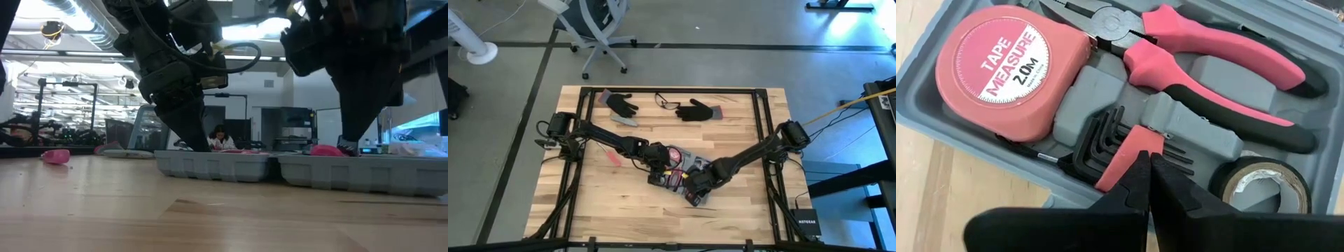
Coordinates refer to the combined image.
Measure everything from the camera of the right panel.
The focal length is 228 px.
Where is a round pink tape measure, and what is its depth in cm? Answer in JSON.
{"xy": [1012, 73], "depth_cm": 10.2}
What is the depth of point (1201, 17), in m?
0.129
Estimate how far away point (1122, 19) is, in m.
0.123
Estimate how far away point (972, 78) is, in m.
0.099
